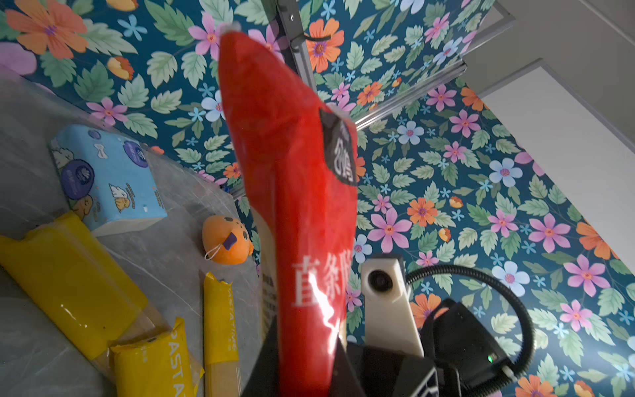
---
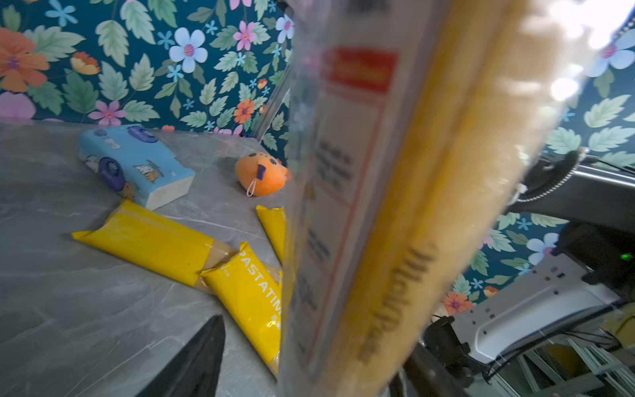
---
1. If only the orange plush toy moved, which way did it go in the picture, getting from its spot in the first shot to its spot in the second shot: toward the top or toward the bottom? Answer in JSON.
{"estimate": "toward the top"}
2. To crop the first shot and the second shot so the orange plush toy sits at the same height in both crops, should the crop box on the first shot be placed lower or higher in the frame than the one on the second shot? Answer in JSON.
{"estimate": "lower"}
